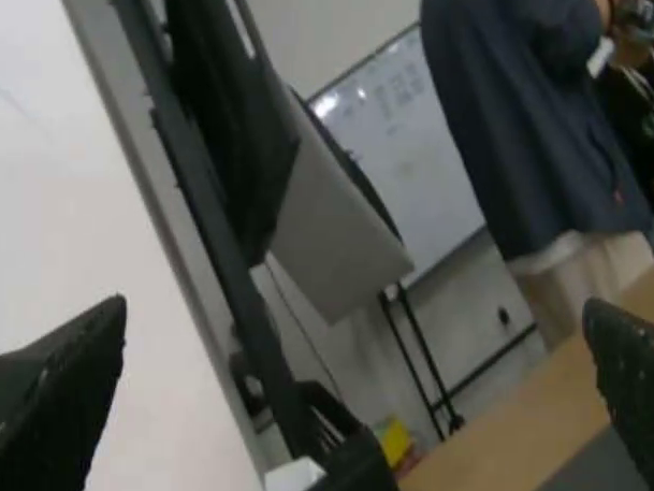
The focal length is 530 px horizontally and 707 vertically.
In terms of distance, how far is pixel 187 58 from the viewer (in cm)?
89.0

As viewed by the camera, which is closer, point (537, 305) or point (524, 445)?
point (524, 445)

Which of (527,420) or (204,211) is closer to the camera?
(527,420)

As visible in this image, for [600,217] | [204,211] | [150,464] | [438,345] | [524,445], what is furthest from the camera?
[438,345]

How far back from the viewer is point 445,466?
69.9 centimetres

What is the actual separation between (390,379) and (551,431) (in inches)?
91.06

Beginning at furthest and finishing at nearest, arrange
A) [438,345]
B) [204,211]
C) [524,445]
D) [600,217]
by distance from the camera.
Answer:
[438,345], [600,217], [204,211], [524,445]

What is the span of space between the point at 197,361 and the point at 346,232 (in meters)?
1.12

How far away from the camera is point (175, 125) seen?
2.879 feet

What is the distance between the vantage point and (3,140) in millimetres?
722

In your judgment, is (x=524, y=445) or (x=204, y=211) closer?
(x=524, y=445)

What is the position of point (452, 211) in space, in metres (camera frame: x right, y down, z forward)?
(0.644, -0.128, 2.744)

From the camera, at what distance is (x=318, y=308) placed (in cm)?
209.5

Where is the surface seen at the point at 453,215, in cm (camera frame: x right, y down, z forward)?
(64.9, -11.1, 274.3)

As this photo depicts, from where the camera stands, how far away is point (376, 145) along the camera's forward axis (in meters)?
2.73

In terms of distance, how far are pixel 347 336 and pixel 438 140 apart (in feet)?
3.03

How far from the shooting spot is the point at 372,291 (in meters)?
1.95

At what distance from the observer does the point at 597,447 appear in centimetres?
52.5

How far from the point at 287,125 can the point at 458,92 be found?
2.187 feet

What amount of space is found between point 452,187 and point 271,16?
1.23 meters

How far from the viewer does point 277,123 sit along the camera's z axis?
0.73 metres

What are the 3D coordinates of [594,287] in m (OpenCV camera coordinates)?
(0.588, 0.071, 1.171)

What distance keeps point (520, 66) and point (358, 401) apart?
1963mm
